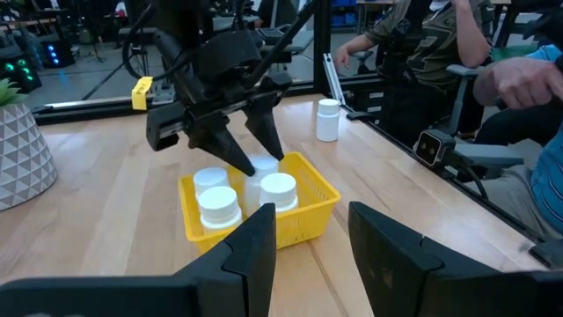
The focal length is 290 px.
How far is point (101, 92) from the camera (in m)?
2.772
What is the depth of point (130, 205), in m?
0.371
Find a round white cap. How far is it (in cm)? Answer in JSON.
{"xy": [217, 201], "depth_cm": 25.7}
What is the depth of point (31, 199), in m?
0.384
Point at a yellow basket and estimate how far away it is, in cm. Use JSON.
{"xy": [302, 224], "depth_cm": 28.0}
